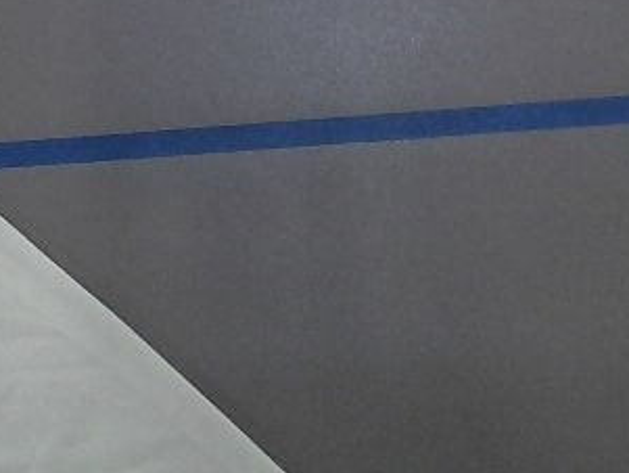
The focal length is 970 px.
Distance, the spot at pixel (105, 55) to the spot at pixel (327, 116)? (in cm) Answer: ~8.4 centimeters
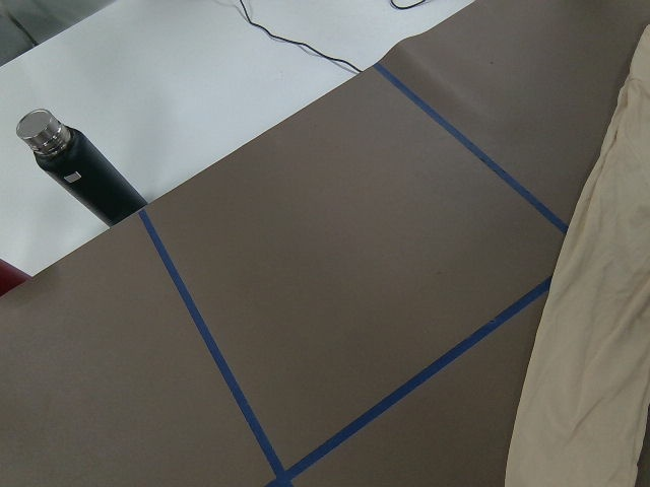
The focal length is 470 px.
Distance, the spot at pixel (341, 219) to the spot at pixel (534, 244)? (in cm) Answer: ~22.4 centimeters
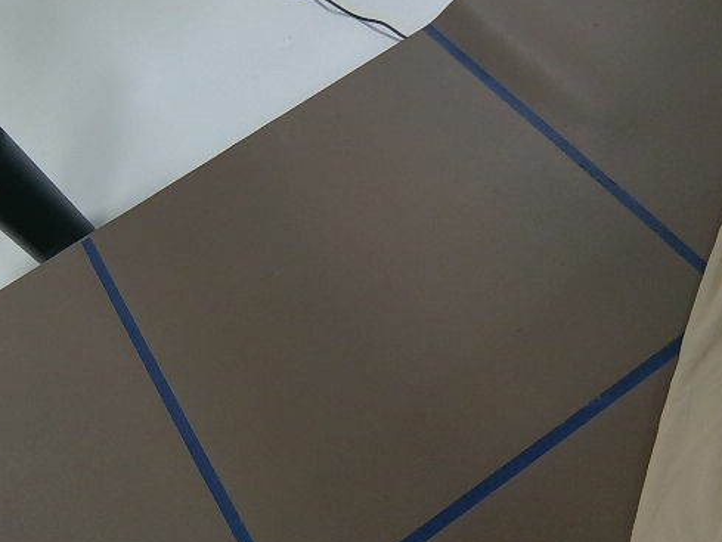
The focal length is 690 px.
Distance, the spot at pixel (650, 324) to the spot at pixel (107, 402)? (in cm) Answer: ~43.4 centimeters
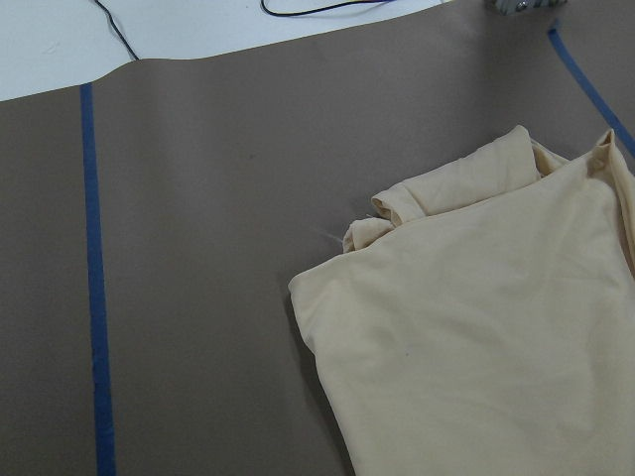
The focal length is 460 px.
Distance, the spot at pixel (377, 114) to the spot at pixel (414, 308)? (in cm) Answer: ~16.3 centimeters
